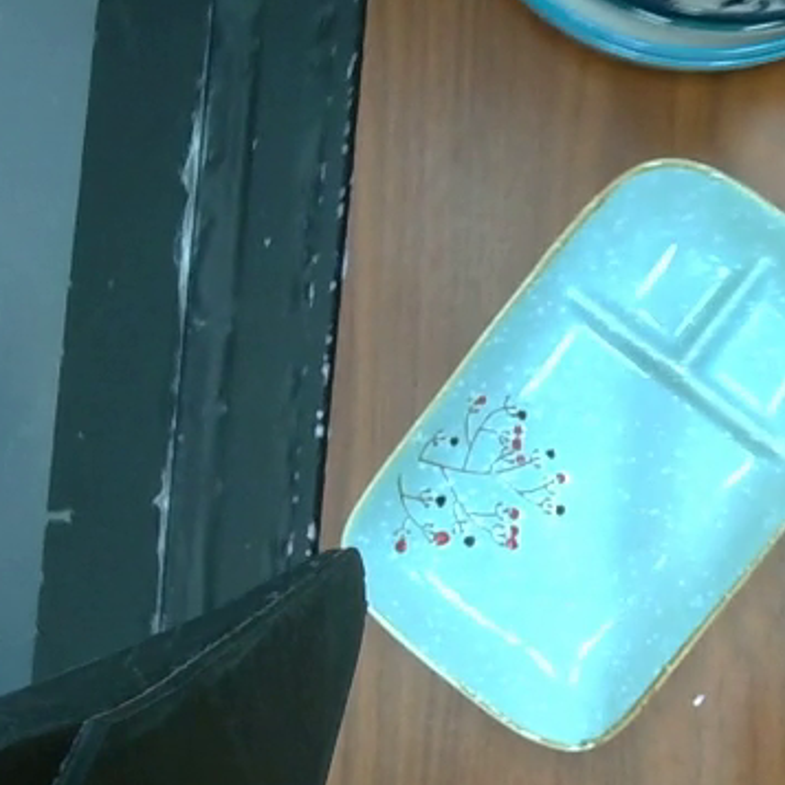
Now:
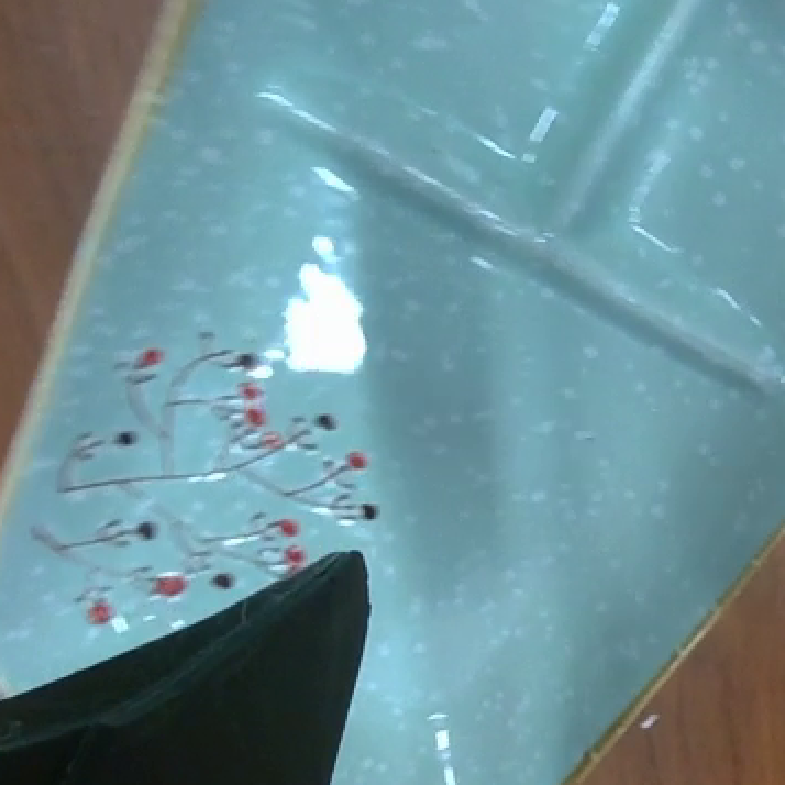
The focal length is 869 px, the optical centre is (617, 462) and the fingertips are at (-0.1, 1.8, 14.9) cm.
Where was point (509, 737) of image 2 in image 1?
[613, 671]
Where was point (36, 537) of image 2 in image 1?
[397, 482]
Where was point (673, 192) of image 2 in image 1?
[739, 358]
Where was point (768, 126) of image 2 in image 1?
[784, 334]
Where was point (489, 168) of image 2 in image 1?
[657, 338]
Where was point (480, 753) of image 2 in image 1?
[594, 679]
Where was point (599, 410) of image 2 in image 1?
[693, 464]
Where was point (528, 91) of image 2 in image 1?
[678, 308]
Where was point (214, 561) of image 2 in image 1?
[467, 528]
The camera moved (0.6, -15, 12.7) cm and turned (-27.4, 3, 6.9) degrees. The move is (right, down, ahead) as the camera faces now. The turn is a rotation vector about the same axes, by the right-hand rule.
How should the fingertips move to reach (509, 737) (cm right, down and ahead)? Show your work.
Match in image 1: (613, 671)
Lens distortion: small
With the camera's turn undone = (613, 671) rotated by (27.4, -3, -6.9) degrees = (566, 250)
Parallax in y = 250 - 737 = -487 px
Pixels from centre = 250 - 462 = -212 px
Depth = (focal length * move down - pixels from centre * move ahead) / parallax = (869 * (-15) - (-212) * 12.7) / (-487) = (-13035 - (-2692.4)) / (-487) = -10342.6 / (-487) = 21.2 cm
Right of the camera = (x - centre x) * depth / focal length = (509 - 617) * 21.2 / 869 = -2.6 cm
Down from the camera = (y - centre y) * depth / focal length = (737 - 462) * 21.2 / 869 = 6.7 cm
From the fingertips = (right, down, depth) - fingertips = (-2.6, 6.7, 21.2) - (-0.1, 1.8, 14.9) = (-2.5, 4.9, 6.3) cm
Would the fingertips close on that exact spot? no
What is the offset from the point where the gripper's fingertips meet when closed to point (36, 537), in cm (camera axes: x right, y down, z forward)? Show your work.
Match in image 1: (397, 482)
Lens distortion: small
With the camera's turn undone = (397, 482) rotated by (27.4, -3, -6.9) degrees = (298, 69)
Parallax in y = 69 - 537 = -468 px
Pixels from centre = 69 - 462 = -393 px
Depth = (focal length * move down - pixels from centre * move ahead) / parallax = (869 * (-15) - (-393) * 12.7) / (-468) = (-13035 - (-4991.1)) / (-468) = -8043.9 / (-468) = 17.2 cm
Right of the camera: about -11.7 cm
Down from the camera: about 1.5 cm
From the fingertips = (right, down, depth) - fingertips = (-11.7, 1.5, 17.2) - (-0.1, 1.8, 14.9) = (-11.6, -0.3, 2.3) cm
Would the fingertips close on that exact spot? no
